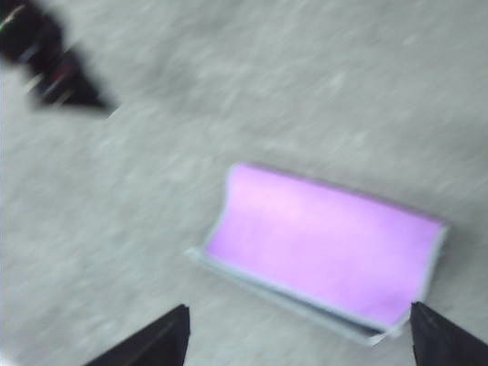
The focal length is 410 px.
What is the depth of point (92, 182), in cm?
55.7
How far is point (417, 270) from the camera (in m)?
0.36
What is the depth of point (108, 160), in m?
0.56
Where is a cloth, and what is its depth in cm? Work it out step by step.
Position in the image: (323, 248)
Edge pixels: (289, 309), (345, 190)
Size in the image = √((345 - 289)² + (309 - 190)²) = 132 px
True size ≈ 12.9 cm
Depth = focal length × true size / size in the image = 410 × 12.9 / 132 = 40.1 cm
